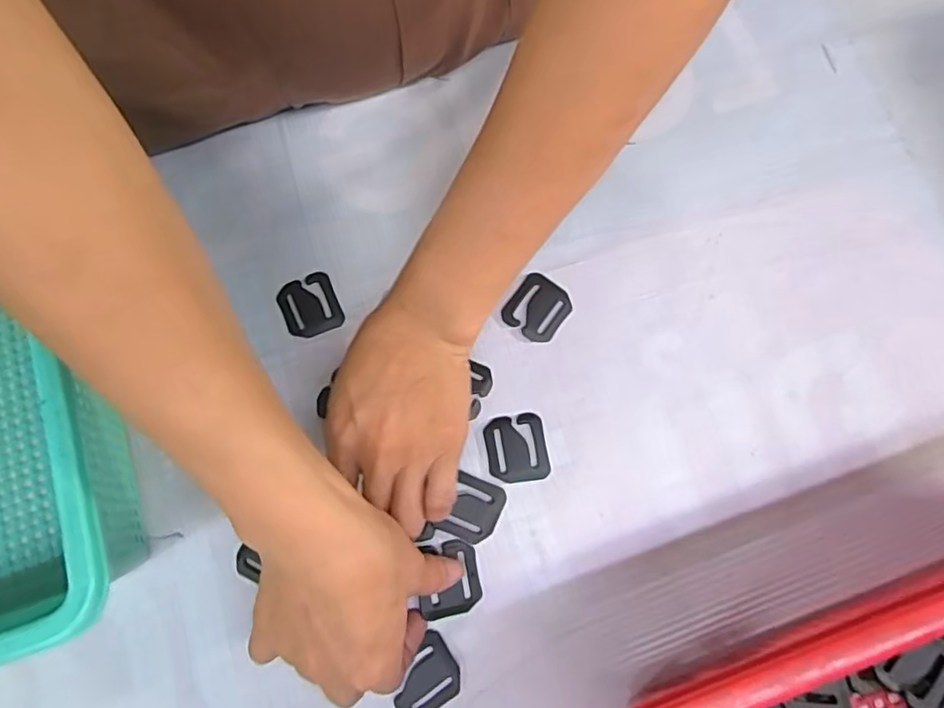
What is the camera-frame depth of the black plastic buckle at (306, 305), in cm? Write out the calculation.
Edge pixels: (294, 280), (317, 336)
True size parallel to the image plane ≈ 3.8 cm
Apparent size = √((317 − 294)² + (336 − 280)²) = 61 px
Focal length ≈ 600 px
Depth = focal length × true size / apparent size = 600 × 3.8 / 61 = 37.4 cm
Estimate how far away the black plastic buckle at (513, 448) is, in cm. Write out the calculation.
Edge pixels: (508, 416), (519, 483)
True size parallel to the image plane ≈ 3.9 cm
Apparent size = √((519 − 508)² + (483 − 416)²) = 68 px
Depth = focal length × true size / apparent size = 600 × 3.9 / 68 = 34.4 cm
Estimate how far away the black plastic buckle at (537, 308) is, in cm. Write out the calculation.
Edge pixels: (559, 285), (522, 336)
True size parallel to the image plane ≈ 3.9 cm
Apparent size = √((559 − 522)² + (336 − 285)²) = 63 px
Depth = focal length × true size / apparent size = 600 × 3.9 / 63 = 37.1 cm
